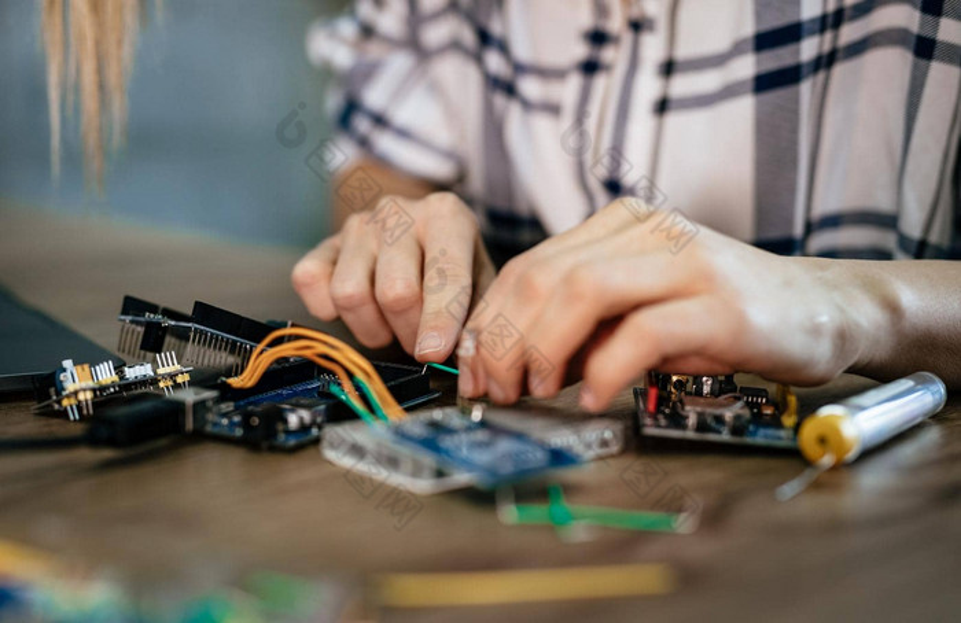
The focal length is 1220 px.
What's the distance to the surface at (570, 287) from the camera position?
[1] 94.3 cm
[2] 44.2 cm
[2] 44.2 cm
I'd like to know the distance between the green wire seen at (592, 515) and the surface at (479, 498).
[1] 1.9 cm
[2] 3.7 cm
[2] 3.7 cm
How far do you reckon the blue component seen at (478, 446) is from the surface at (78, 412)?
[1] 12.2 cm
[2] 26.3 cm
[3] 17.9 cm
[3] 17.9 cm
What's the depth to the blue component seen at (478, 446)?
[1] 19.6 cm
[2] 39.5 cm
[2] 39.5 cm
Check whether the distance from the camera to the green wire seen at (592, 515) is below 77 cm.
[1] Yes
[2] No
[1] Yes
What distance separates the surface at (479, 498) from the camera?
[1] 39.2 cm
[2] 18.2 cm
[1] 39.2 cm
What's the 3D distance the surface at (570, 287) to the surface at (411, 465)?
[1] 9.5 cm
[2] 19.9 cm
[1] 9.5 cm
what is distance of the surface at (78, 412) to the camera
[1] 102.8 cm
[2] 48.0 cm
[2] 48.0 cm
